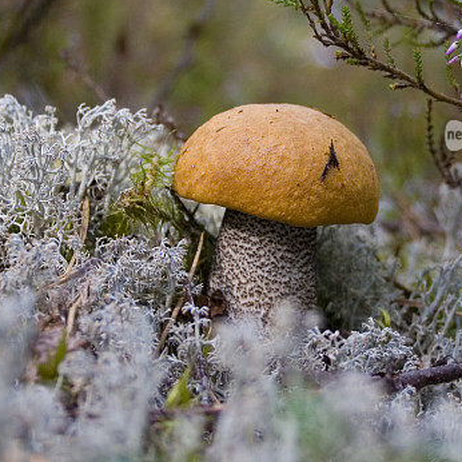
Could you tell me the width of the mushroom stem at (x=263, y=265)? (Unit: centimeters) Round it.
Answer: 4 centimeters or so.
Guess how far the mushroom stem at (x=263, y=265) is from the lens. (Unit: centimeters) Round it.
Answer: Its depth is about 38 centimeters.
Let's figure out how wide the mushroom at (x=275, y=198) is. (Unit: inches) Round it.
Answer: Something like 3 inches.
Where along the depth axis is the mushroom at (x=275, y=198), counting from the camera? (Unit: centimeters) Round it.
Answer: Close to 35 centimeters.
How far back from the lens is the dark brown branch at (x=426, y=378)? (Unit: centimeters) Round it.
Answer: About 31 centimeters from the camera.
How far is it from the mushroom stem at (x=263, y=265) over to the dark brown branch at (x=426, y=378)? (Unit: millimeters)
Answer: About 86 millimeters apart.
